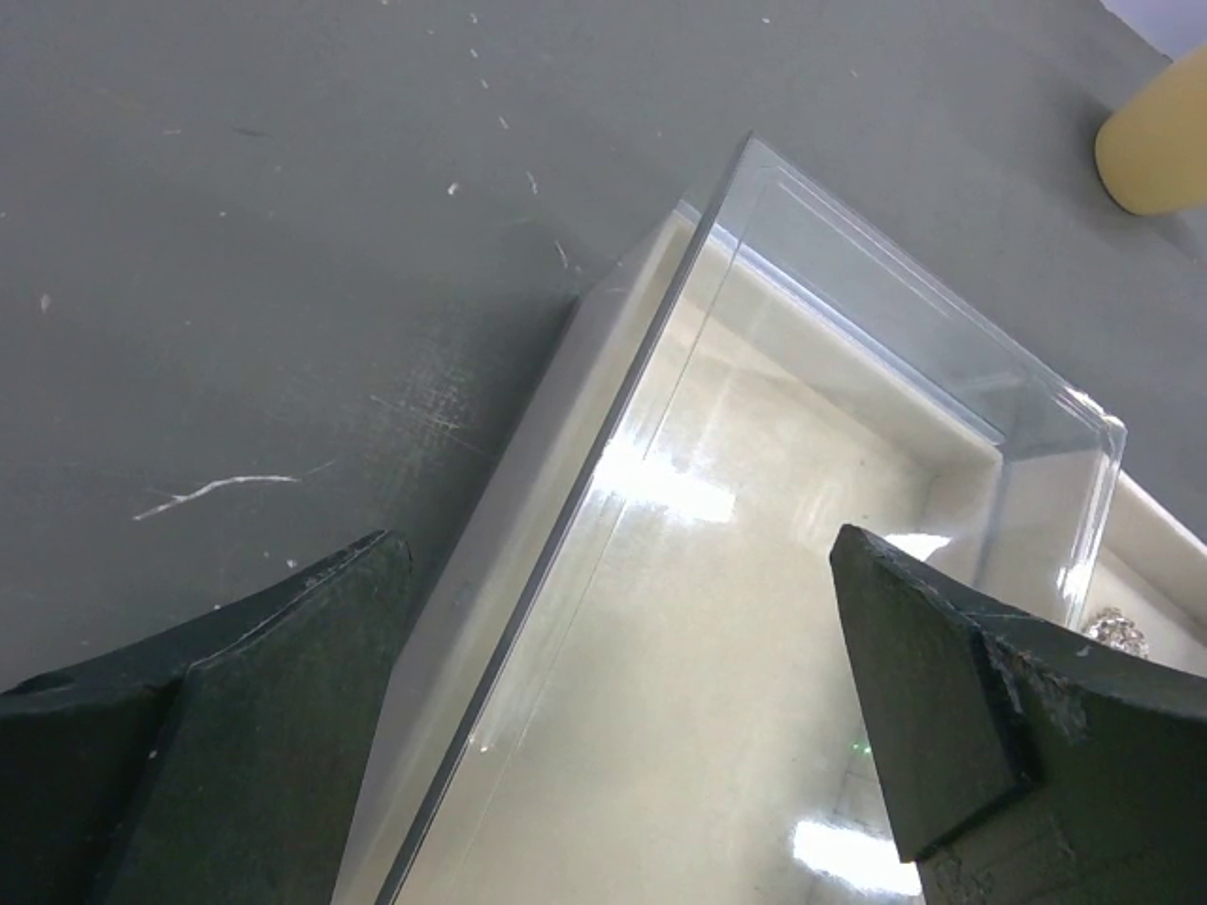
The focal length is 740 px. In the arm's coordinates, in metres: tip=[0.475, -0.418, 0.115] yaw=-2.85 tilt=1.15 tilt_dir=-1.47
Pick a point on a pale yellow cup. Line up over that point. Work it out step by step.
Pale yellow cup: pixel (1151, 149)
Going straight down, the gripper lands at: (510, 579)
Gap right in the picture ~ 0.326 m
Gap up in the picture ~ 0.227 m
Picture right, in the arm's axes = (cos(yaw), sin(yaw)) = (cos(-2.85), sin(-2.85)) = (-0.958, -0.287)
Picture up, in the arm's axes = (-sin(yaw), cos(yaw)) = (0.287, -0.958)
Move = gap right * picture right + gap up * picture up = 0.326 * (-0.958, -0.287) + 0.227 * (0.287, -0.958) = (-0.247, -0.311) m
Goal = tip + move = (0.475, -0.418) + (-0.247, -0.311) = (0.228, -0.729) m
Distance to move = sqrt((-0.247)**2 + (-0.311)**2) = 0.397 m
Lined up before moving (within 0.02 m)? 0.397 >= 0.02, so no
